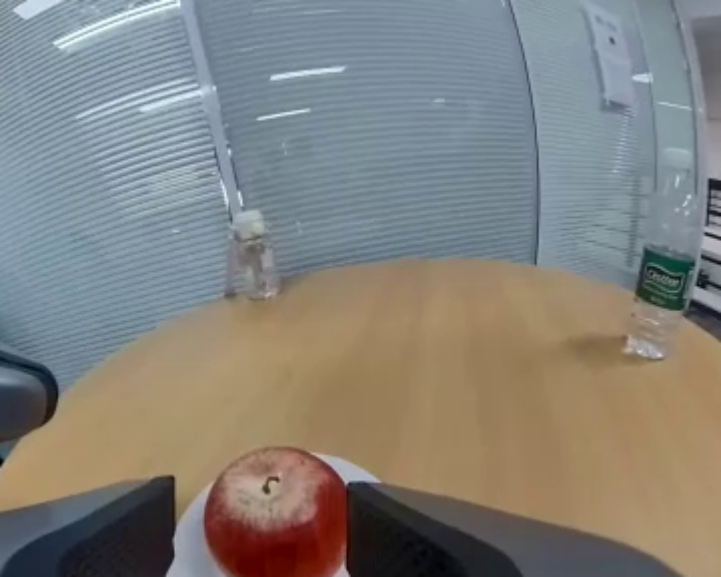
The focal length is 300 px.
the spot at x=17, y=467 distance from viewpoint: 0.150 meters.
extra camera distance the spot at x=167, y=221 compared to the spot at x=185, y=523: 0.563 meters.
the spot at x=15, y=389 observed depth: 0.052 meters.
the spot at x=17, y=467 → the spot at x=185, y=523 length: 0.253 meters.
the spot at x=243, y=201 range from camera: 0.773 meters.
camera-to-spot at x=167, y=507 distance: 0.075 meters.
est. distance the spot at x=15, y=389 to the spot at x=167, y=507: 0.070 meters.
